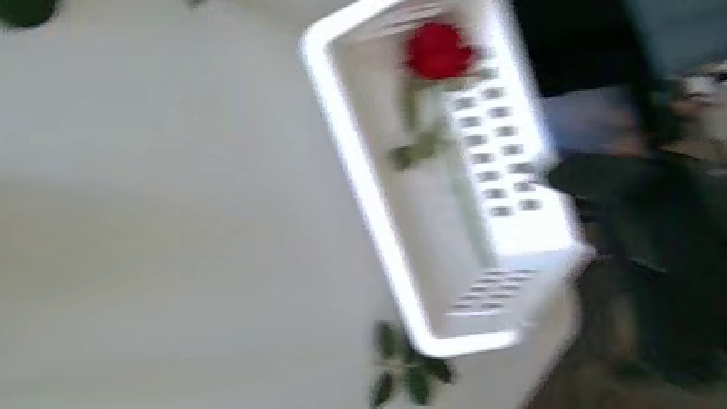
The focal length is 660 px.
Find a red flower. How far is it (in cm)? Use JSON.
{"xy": [431, 49], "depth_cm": 76.5}
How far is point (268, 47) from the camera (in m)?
0.642
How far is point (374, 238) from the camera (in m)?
0.711
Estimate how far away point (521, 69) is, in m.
0.807
